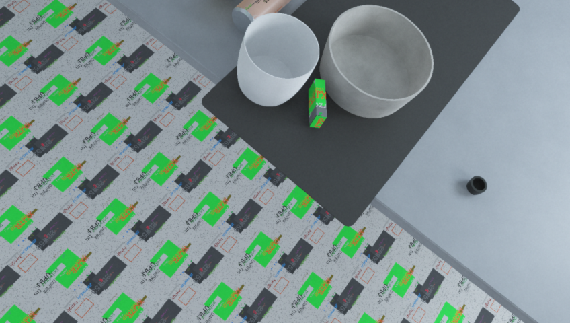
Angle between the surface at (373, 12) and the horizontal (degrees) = 85
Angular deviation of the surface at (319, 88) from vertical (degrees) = 89
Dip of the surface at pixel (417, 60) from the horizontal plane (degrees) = 83
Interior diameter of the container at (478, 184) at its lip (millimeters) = 23
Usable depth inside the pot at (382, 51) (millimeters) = 72
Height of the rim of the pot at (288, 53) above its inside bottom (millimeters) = 104
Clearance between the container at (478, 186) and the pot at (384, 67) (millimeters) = 166
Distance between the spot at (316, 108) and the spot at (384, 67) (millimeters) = 183
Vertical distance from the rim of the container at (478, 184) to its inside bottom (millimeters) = 13
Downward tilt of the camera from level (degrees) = 62
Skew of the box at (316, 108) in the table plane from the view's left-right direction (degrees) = 89
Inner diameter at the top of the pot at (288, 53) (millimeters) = 115
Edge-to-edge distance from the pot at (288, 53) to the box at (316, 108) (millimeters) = 17
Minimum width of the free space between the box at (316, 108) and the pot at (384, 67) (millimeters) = 9
